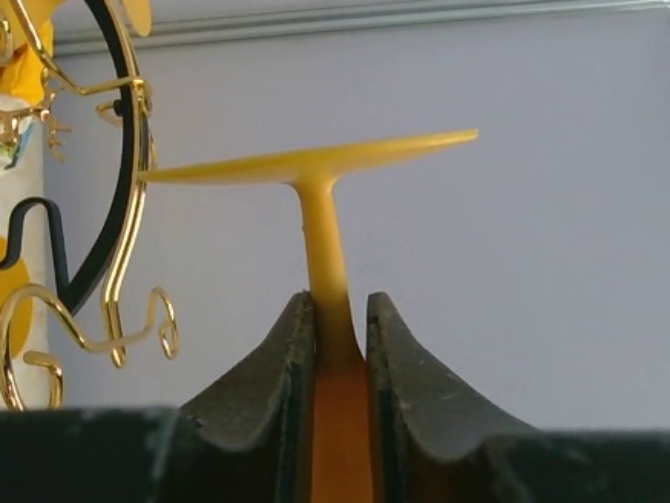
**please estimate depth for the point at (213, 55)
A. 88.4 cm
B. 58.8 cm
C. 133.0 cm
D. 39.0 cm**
A. 88.4 cm

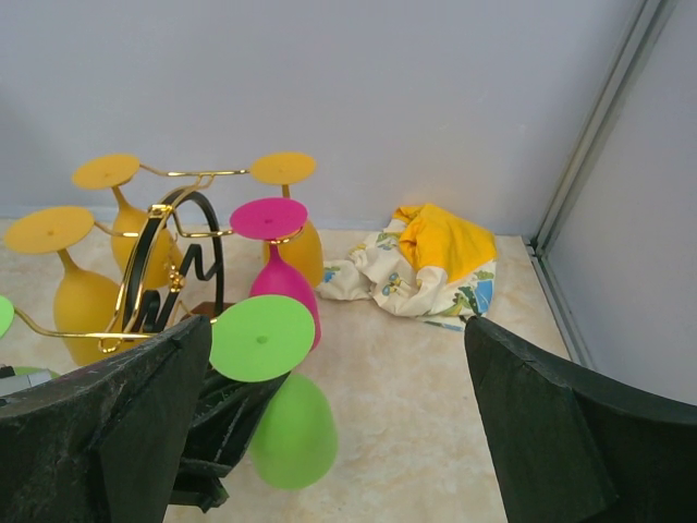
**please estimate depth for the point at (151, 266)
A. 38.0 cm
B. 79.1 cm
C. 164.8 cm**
A. 38.0 cm

